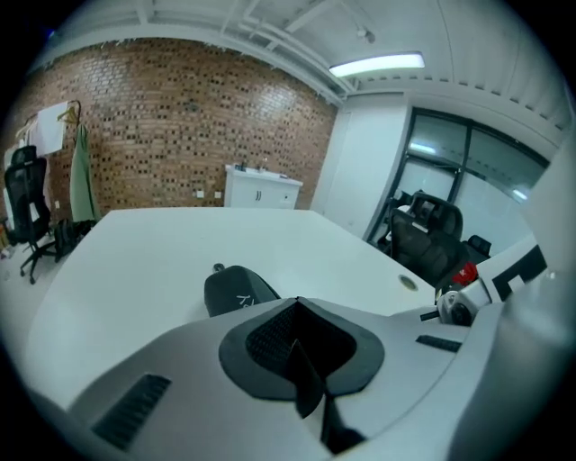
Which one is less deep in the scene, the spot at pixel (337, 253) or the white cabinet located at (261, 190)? spot at pixel (337, 253)
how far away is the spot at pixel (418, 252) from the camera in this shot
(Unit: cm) 60.8
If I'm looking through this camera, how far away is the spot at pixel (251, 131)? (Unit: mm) 1585
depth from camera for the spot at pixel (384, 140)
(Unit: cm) 156.7
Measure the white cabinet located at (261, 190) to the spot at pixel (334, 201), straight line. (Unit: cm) 139.6
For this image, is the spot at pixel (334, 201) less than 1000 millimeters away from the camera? No.
